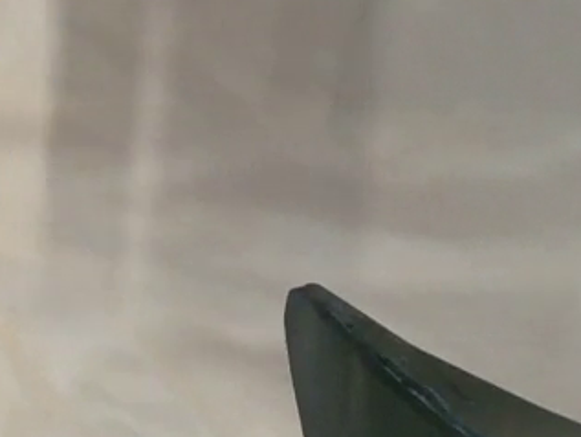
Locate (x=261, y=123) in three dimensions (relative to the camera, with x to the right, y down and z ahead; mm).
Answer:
(-7, -22, 183)

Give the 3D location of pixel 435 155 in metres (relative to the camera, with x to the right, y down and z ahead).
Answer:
(0.029, -0.013, 0.177)

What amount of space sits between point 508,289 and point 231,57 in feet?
0.256

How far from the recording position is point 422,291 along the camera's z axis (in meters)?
0.186

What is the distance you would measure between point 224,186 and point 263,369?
48 millimetres

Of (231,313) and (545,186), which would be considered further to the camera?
(231,313)

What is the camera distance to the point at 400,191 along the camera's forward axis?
18.1cm

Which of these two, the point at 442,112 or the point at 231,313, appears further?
the point at 231,313

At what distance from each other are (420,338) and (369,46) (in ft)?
0.219

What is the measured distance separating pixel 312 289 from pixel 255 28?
64 millimetres

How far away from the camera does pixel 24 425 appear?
0.746ft

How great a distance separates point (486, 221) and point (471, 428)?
9.8cm

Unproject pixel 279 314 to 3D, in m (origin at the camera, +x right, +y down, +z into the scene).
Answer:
(-0.003, 0.023, 0.197)

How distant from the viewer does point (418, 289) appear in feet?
0.611

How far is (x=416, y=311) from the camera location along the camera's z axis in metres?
0.188

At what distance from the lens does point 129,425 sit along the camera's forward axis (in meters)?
0.217

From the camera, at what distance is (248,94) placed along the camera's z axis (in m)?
0.182

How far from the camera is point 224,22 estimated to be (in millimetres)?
178

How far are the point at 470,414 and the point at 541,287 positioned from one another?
0.315ft

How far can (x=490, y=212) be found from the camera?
0.583 feet
